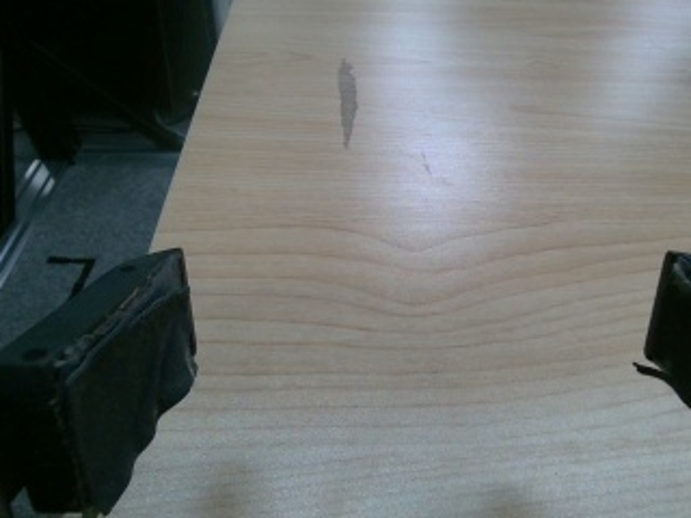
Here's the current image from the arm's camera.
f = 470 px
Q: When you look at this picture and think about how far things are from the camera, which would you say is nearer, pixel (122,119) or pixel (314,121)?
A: pixel (314,121)
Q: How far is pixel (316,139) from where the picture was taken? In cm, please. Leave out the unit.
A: 21.7
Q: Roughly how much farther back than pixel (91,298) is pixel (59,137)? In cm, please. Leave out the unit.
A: 126.2
